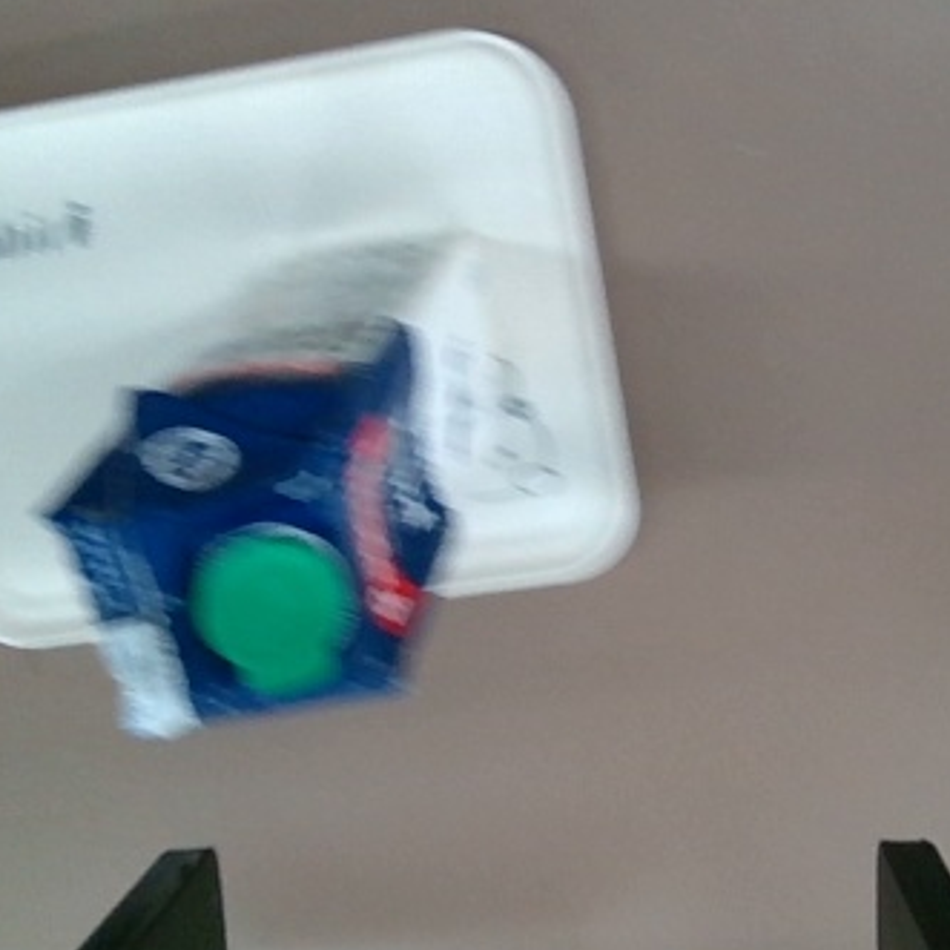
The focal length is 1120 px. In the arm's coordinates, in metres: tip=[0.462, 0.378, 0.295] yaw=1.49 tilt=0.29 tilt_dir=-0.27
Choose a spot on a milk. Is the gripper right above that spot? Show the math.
Milk: at (256, 558)
Where the gripper would land: (629, 315)
Gap right in the picture ≈ -0.074 m
Gap up in the picture ≈ 0.002 m
Picture right, in the arm's axes = (cos(yaw), sin(yaw)) = (cos(1.49), sin(1.49)) = (0.081, 0.997)
Picture up, in the arm's axes = (-sin(yaw), cos(yaw)) = (-0.997, 0.081)
Move = gap right × picture right + gap up × picture up = -0.074 × (0.081, 0.997) + 0.002 × (-0.997, 0.081) = (-0.008, -0.074) m
Target = tip + move = (0.462, 0.378) + (-0.008, -0.074) = (0.454, 0.304) m
Length of the move = √((-0.008)² + (-0.074)²) = 0.074 m
Lined up (within 0.02 m)? 0.074 ≥ 0.02, so no
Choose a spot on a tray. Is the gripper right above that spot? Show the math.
Tray: at (216, 251)
Where the gripper would land: (629, 315)
Gap right in the picture ≈ -0.157 m
Gap up in the picture ≈ 0.026 m
Picture right, in the arm's axes = (cos(yaw), sin(yaw)) = (cos(1.49), sin(1.49)) = (0.081, 0.997)
Picture up, in the arm's axes = (-sin(yaw), cos(yaw)) = (-0.997, 0.081)
Move = gap right × picture right + gap up × picture up = -0.157 × (0.081, 0.997) + 0.026 × (-0.997, 0.081) = (-0.039, -0.154) m
Target = tip + move = (0.462, 0.378) + (-0.039, -0.154) = (0.423, 0.224) m
Length of the move = √((-0.039)² + (-0.154)²) = 0.159 m
Lined up (within 0.02 m)? 0.159 ≥ 0.02, so no
